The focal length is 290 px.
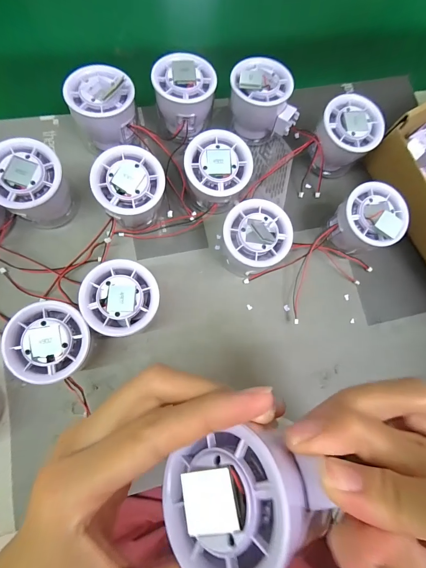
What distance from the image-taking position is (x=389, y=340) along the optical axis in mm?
293

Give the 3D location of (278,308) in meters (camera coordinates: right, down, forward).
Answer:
(0.064, 0.024, 0.289)

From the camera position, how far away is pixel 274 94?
0.27m

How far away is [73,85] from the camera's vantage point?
0.817ft

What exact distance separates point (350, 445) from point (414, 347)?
240mm

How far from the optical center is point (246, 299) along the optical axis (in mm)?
287

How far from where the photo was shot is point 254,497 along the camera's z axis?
104 millimetres

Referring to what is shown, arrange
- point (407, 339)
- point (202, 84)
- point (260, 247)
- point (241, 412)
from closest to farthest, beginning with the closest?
point (241, 412)
point (260, 247)
point (202, 84)
point (407, 339)

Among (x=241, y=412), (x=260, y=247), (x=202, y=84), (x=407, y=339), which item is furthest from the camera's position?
(x=407, y=339)

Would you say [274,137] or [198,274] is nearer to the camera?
[198,274]

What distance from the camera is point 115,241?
28.1 cm

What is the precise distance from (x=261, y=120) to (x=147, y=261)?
176 mm

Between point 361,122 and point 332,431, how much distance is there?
27.4 cm

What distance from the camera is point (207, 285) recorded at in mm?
285

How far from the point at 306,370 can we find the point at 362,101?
0.26 metres

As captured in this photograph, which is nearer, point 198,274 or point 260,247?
point 260,247

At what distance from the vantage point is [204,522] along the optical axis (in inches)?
4.25

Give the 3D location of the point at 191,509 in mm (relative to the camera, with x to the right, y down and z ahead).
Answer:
(-8, 85, 111)

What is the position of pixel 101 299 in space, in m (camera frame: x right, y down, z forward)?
(-0.085, 0.012, 0.223)

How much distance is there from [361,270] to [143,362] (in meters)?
0.24

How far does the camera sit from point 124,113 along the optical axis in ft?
0.84

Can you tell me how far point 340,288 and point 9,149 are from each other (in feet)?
1.04

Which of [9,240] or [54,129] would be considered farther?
[54,129]
